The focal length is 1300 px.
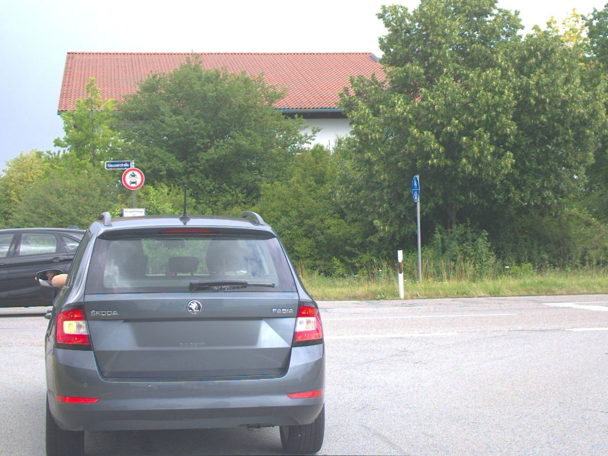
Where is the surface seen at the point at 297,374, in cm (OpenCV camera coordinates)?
(-4, 80, 715)

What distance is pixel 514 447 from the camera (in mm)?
8459

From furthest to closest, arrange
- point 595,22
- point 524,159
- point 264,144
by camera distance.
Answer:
1. point 595,22
2. point 264,144
3. point 524,159

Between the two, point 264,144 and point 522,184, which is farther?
point 264,144

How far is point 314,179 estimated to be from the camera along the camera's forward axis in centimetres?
4161

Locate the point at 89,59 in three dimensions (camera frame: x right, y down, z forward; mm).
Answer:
(-10131, -7905, 61373)

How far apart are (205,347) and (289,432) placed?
65 cm

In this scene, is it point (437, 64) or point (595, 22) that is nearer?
point (437, 64)

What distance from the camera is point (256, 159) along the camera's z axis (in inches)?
1632

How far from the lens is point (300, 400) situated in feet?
23.4

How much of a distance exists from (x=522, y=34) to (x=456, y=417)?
29.3 m

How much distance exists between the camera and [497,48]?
37.8 m

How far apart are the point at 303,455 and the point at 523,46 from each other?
30.1 m

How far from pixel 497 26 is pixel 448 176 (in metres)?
4.61

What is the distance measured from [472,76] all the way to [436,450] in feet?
94.3

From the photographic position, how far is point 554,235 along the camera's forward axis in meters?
40.5

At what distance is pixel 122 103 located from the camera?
1848 inches

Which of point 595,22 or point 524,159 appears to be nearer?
point 524,159

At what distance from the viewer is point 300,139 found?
43818 mm

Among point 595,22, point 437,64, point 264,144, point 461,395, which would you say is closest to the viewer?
point 461,395

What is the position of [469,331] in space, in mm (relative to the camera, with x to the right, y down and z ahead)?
(2064, 1280, 16247)

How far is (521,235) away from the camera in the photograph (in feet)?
129

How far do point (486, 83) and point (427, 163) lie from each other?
2.60m
